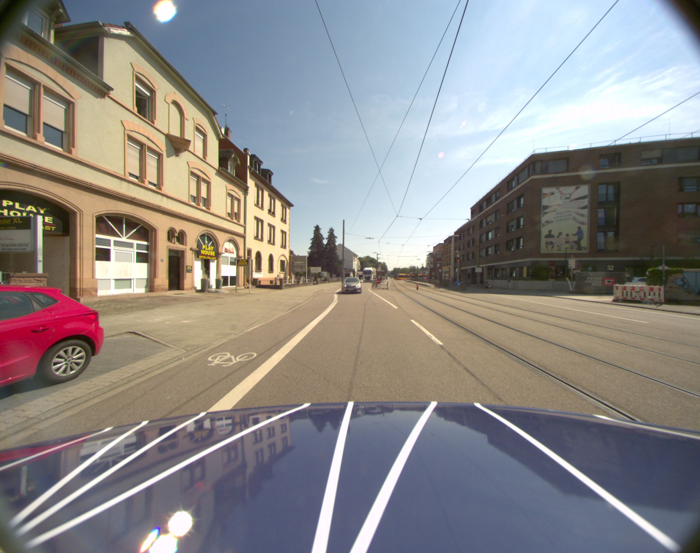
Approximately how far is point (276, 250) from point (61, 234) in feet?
67.2

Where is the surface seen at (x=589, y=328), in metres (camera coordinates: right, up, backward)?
(7.80, -1.61, -8.06)

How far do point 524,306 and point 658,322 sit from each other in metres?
4.81

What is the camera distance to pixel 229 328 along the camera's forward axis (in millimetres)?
7761

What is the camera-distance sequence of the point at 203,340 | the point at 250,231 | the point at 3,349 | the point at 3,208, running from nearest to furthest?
the point at 3,349 < the point at 203,340 < the point at 3,208 < the point at 250,231

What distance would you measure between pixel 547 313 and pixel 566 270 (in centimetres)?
2485

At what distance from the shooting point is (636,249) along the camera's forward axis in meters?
28.8

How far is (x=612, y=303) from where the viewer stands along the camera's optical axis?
1606 cm

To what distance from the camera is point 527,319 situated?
9.51m

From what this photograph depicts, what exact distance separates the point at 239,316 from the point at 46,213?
782 centimetres

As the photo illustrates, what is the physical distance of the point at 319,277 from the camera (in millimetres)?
45095

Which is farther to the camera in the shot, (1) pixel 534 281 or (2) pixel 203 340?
(1) pixel 534 281

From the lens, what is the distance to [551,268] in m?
29.5

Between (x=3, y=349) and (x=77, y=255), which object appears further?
(x=77, y=255)

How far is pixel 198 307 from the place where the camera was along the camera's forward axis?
1105cm

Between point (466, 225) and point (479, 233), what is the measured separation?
9850mm

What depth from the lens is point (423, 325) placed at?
26.6ft

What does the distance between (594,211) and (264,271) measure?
130 feet

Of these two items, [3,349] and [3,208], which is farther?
[3,208]

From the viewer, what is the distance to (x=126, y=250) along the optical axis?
39.4 feet

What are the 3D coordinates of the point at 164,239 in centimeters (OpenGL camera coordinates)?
(-1072, 224, -1407)

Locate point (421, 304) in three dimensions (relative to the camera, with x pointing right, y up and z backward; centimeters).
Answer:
(412, -147, -1437)

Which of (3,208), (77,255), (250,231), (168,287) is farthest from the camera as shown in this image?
(250,231)
